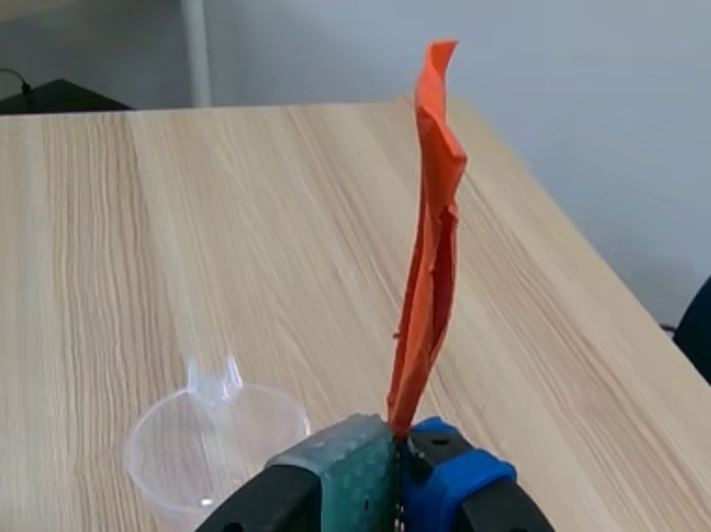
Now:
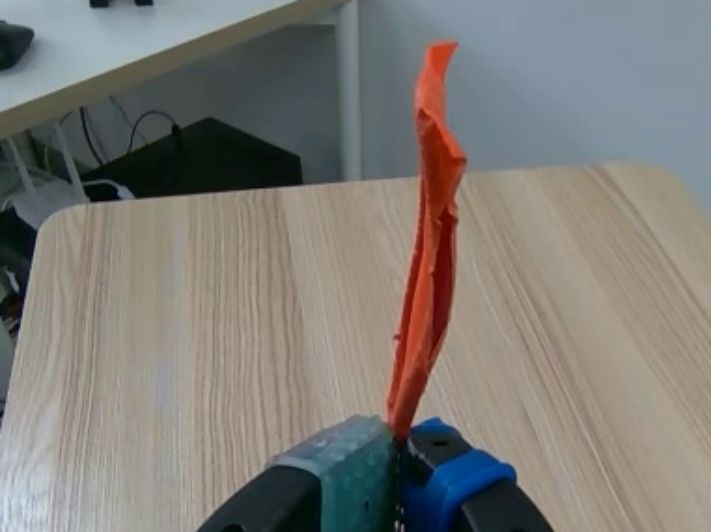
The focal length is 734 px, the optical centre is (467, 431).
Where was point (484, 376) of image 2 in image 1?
[305, 250]
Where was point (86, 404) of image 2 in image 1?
out of view
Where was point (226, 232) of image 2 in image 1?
[78, 145]
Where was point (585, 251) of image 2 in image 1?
[394, 164]
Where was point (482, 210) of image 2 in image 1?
[308, 133]
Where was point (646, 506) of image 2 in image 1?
hidden
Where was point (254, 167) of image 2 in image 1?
hidden
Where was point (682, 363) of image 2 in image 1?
[467, 242]
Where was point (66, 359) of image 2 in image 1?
out of view
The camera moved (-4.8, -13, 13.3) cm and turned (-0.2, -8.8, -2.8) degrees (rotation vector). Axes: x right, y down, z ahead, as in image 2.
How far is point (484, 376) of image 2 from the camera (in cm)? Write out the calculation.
Same point in image 1: (305, 250)
Lens distortion: small
With the camera's turn undone = (305, 250) rotated by (0.2, 8.8, 2.8) degrees = (429, 246)
Parallax in y = 246 − 376 = -130 px
Pixels from centre = 246 − 431 = -185 px
Depth = (focal length × move down − pixels from centre × move ahead) / parallax = (734 × (-13) − (-185) × 13.3) / (-130) = (-9542 − (-2460.5)) / (-130) = -7081.5 / (-130) = 54.5 cm
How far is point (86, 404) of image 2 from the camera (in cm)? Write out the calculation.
Same point in image 1: out of view, so can't triangulate
Estimated depth ≈ 50.2 cm
